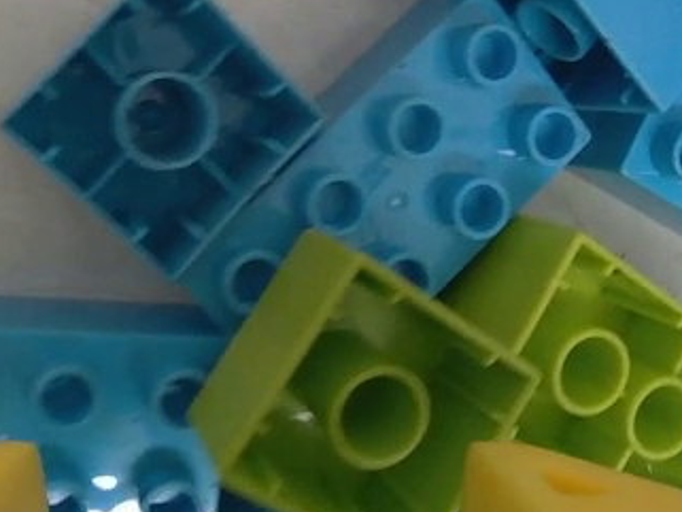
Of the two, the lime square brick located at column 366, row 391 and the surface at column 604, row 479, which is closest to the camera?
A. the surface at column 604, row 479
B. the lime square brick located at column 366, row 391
A. the surface at column 604, row 479
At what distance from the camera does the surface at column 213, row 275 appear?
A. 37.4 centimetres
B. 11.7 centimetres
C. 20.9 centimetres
B. 11.7 centimetres
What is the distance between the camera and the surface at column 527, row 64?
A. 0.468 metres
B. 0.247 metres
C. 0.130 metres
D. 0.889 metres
C. 0.130 metres
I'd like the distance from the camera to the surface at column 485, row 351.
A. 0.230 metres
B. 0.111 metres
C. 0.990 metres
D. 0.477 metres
B. 0.111 metres
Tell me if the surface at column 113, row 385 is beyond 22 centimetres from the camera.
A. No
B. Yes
A. No
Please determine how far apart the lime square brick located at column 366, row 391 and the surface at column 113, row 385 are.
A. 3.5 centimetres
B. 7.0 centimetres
A. 3.5 centimetres
